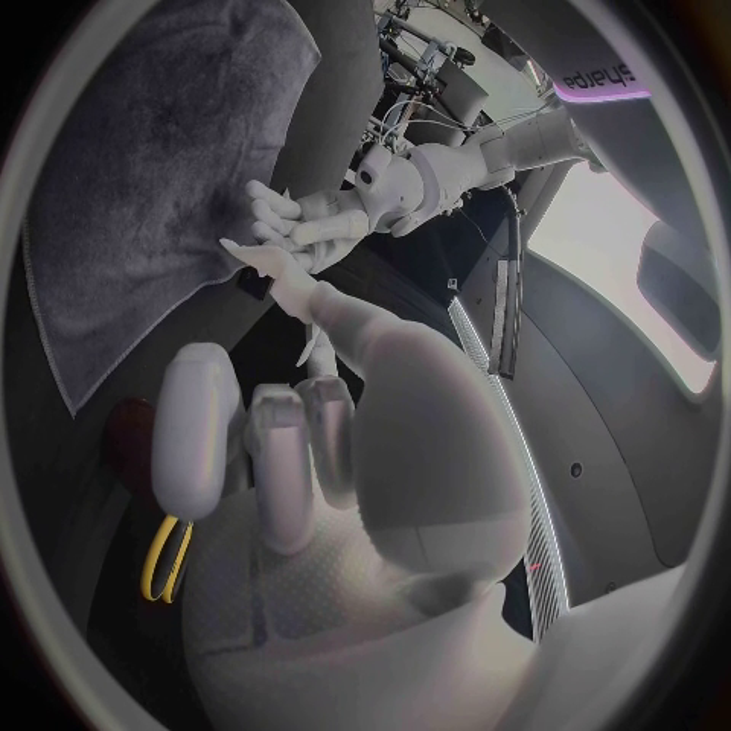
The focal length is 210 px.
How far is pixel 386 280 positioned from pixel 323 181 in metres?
1.81

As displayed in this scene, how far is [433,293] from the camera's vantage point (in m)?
2.75

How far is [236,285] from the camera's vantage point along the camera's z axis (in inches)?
11.85

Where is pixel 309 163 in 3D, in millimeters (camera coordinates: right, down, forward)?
(-103, -329, 331)

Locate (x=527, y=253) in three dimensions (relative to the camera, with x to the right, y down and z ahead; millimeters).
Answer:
(1675, -897, 1526)

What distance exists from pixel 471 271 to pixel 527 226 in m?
1.05

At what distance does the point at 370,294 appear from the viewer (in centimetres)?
181.5

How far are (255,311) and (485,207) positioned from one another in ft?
9.21

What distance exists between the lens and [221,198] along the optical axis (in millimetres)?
175

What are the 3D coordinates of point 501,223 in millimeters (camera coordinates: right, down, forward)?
(1809, -1460, 2008)

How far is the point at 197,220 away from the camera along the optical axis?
0.509 ft

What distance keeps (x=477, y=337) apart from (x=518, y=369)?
69.4 centimetres

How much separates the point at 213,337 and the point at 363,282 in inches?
67.96

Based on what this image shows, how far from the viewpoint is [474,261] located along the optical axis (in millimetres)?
2482

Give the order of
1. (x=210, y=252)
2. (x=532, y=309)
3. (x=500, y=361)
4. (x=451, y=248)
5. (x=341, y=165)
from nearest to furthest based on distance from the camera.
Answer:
(x=210, y=252), (x=341, y=165), (x=500, y=361), (x=532, y=309), (x=451, y=248)

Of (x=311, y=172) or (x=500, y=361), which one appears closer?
(x=311, y=172)

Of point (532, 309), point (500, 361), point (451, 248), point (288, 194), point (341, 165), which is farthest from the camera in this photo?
point (451, 248)

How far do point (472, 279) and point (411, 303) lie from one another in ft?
3.52

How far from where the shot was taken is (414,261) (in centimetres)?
258.9

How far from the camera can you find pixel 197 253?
177 mm

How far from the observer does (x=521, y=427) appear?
4.149 feet

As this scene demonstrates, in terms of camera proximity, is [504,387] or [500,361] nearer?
[500,361]

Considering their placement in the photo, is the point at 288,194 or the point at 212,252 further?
the point at 288,194
